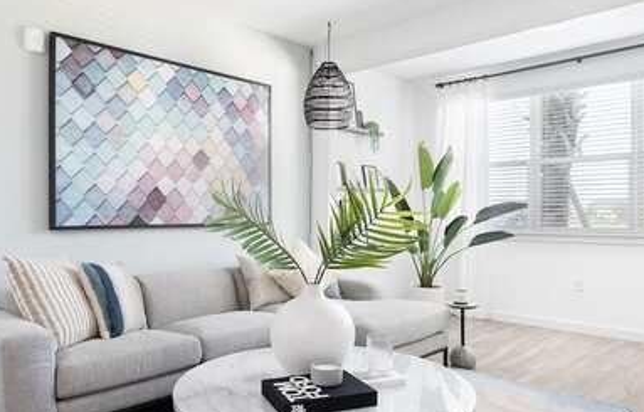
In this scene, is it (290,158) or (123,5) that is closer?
(123,5)

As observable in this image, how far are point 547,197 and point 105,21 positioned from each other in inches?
166

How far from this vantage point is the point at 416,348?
3.47 meters

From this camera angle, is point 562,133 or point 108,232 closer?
point 108,232

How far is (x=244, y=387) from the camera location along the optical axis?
6.67 ft

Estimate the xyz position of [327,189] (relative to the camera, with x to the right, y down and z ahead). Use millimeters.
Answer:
(39, -151, 4785)

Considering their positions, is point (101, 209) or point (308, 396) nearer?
point (308, 396)

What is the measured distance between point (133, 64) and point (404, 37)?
2095 mm

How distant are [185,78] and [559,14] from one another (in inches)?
99.7

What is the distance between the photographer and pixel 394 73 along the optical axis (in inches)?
224

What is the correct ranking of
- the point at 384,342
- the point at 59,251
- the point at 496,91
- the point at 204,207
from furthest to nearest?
the point at 496,91 > the point at 204,207 > the point at 59,251 > the point at 384,342

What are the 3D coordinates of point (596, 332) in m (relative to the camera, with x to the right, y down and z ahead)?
(2.46, 1.14, 4.90)

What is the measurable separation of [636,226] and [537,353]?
154 cm

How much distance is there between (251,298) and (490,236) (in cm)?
194

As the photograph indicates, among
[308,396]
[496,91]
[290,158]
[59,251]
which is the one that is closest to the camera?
[308,396]

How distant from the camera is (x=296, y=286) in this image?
12.1ft

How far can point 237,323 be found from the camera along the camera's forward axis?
3106 millimetres

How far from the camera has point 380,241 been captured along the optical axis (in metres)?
2.12

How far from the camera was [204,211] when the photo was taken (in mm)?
3943

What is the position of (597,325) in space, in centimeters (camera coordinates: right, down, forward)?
(247, 108, 491)

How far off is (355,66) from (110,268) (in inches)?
107

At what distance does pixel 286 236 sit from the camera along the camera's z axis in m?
4.66

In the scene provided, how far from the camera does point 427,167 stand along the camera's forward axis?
4583 mm
